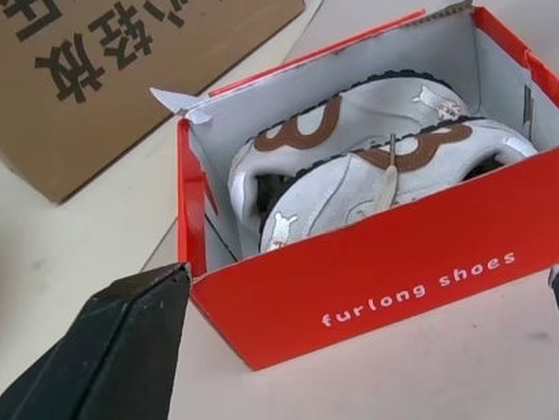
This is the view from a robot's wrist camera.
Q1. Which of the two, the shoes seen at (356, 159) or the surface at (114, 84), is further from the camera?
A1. The surface at (114, 84).

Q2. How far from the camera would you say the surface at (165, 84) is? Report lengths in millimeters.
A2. 514 mm.

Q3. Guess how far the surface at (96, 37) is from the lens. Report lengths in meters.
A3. 0.470 m.

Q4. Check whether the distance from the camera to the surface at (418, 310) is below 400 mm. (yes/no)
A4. Yes.

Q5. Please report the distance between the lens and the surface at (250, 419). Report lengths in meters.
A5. 0.264 m.

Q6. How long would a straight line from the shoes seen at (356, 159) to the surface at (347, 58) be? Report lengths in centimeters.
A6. 8.3 cm.

